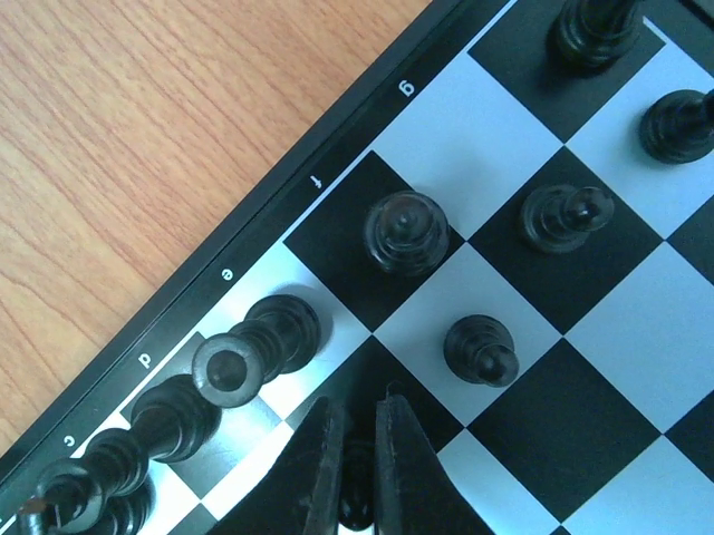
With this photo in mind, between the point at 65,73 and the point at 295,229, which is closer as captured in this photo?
the point at 295,229

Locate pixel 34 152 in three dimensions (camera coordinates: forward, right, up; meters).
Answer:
(0.133, -0.100, 0.035)

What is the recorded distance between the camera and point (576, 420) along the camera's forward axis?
101 millimetres

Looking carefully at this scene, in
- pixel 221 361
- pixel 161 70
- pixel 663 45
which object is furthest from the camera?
pixel 161 70

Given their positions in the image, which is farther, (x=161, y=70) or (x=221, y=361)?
(x=161, y=70)

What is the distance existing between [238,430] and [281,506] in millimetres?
64

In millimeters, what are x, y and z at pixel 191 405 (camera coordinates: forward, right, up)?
(106, -40, -34)

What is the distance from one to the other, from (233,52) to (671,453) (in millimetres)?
153

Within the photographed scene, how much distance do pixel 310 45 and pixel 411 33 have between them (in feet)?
0.109

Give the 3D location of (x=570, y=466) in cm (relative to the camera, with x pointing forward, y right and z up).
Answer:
(10.1, 5.0, -4.7)

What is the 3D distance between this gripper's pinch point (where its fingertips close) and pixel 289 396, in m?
0.022

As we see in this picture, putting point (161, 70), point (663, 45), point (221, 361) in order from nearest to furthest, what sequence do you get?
point (221, 361)
point (663, 45)
point (161, 70)

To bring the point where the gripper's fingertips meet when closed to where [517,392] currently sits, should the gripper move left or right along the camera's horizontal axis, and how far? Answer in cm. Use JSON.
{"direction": "right", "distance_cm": 3.7}

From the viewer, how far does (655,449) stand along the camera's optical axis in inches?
3.91

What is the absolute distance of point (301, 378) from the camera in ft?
0.355

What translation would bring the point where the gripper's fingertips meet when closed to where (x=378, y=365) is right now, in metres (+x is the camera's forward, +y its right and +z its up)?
(0.011, 0.004, 0.010)

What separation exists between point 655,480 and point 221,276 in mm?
113

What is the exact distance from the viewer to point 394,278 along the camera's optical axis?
0.105 metres

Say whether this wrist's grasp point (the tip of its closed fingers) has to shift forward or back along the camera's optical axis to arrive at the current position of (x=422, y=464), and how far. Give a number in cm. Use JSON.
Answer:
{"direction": "back", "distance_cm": 3.3}

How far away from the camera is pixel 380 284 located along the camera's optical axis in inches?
4.16

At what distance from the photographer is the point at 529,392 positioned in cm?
10.2

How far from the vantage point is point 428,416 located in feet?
0.344

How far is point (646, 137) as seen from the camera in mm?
96

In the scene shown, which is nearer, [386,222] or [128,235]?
[386,222]

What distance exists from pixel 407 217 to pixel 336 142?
0.044 metres

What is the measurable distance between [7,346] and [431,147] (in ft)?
0.463

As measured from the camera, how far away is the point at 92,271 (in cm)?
13.2
